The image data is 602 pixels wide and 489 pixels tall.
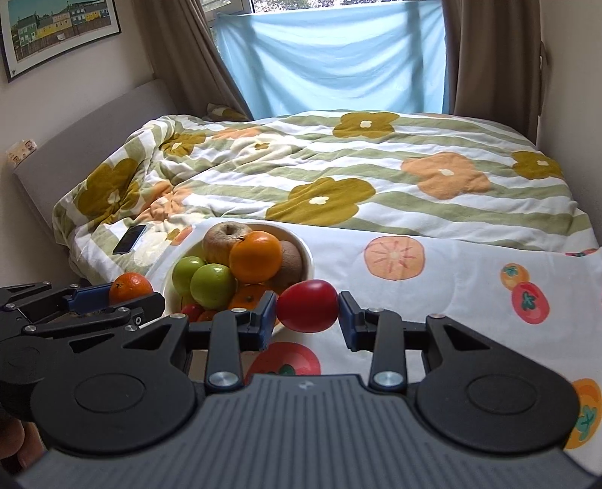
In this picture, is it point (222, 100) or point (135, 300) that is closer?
point (135, 300)

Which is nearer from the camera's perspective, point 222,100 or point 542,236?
point 542,236

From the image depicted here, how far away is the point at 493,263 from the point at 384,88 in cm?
136.2

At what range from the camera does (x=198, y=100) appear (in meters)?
1.62

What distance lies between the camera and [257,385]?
55mm

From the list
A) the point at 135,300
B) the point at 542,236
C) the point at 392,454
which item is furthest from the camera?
the point at 542,236

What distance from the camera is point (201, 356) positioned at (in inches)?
10.32

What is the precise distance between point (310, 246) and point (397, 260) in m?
0.12

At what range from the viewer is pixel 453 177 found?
30.01 inches

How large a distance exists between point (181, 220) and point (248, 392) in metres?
0.88

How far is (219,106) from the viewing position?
162.9 cm

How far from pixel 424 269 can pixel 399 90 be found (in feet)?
4.48

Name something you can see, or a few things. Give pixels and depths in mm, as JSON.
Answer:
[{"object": "red tomato", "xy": [307, 305], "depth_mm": 128}, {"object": "dark phone", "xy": [130, 239], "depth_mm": 808}, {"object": "small orange", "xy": [130, 288], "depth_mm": 171}, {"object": "cream bowl", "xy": [307, 256], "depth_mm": 333}, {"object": "fruit-print cloth", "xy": [452, 286], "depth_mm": 302}]

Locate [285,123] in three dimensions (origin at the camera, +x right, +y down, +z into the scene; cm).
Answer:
(-8.6, -50.8, 125.5)

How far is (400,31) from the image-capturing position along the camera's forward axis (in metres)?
1.13

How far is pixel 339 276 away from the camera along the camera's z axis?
1.133 feet

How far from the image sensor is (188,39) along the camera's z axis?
1.29 m

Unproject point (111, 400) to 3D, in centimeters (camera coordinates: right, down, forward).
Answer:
(-4.1, 3.6, 4.1)
